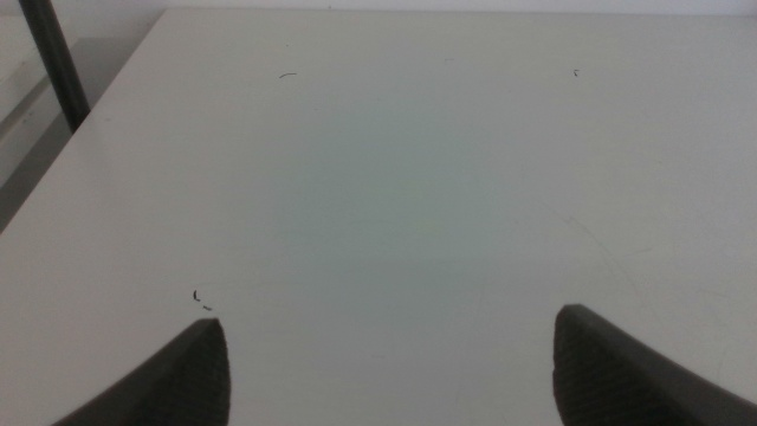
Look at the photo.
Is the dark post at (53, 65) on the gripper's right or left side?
left
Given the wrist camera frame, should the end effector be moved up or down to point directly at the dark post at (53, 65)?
up
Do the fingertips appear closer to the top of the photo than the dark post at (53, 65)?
no
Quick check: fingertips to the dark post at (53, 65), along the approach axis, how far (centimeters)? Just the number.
27.8
